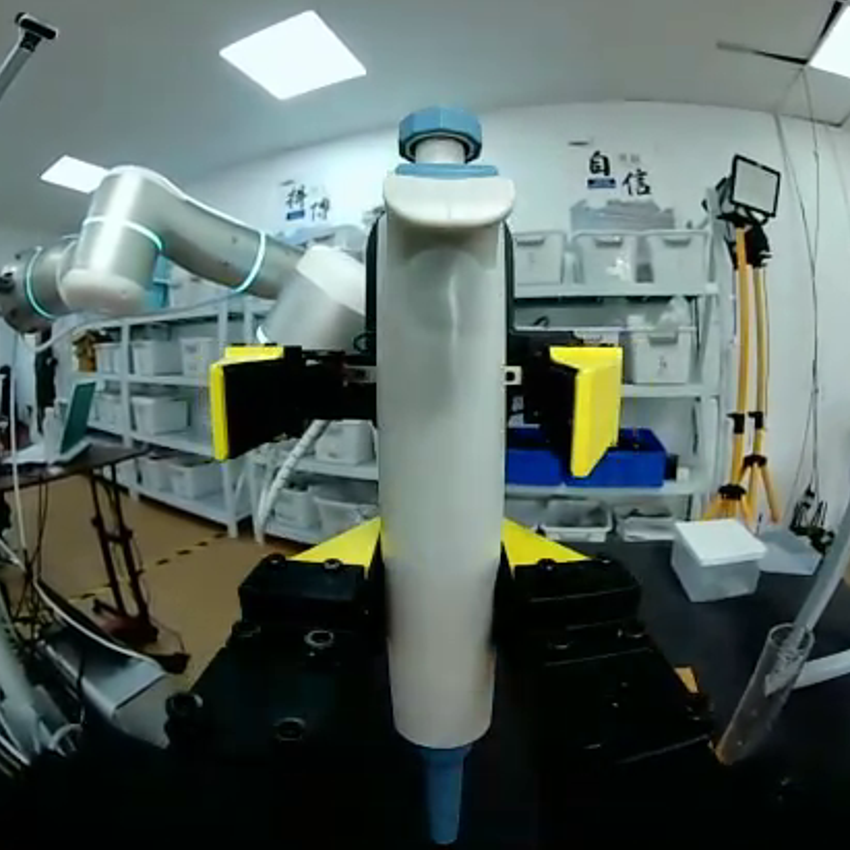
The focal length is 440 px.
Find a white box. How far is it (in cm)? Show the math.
Position in the image: (538, 251)
Edge pixels: (538, 232), (538, 284)
Span in the image = 284 - 232 = 52 px
True span ~ 22.3 cm
Distance from the camera = focal length * true span / span in the image = 440 * 22.3 / 52 = 188.7 cm
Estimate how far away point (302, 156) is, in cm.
278.0
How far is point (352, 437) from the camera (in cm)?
206.9
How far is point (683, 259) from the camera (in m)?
1.606
